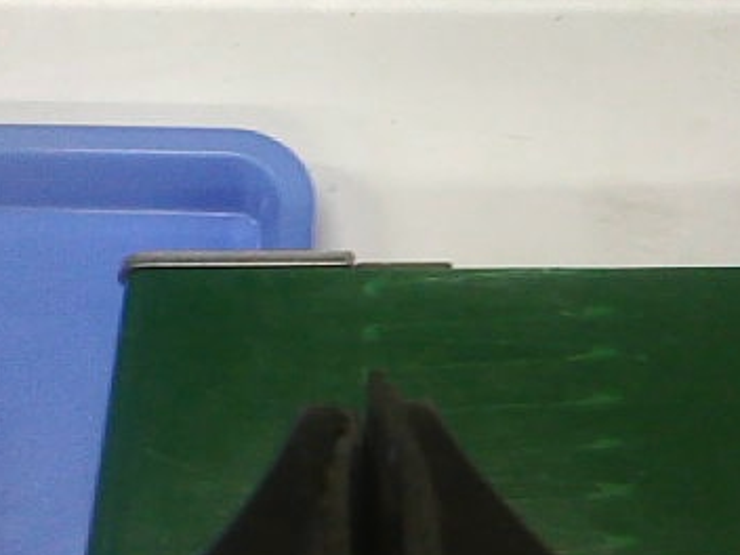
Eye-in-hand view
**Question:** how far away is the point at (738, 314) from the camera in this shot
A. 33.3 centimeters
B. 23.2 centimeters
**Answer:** A.

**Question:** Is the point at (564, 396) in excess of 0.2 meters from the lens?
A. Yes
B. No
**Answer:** A.

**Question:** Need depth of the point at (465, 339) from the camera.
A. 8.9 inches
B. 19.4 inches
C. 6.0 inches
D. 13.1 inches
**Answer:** D.

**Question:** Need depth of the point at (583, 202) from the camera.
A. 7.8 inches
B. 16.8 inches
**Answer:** B.

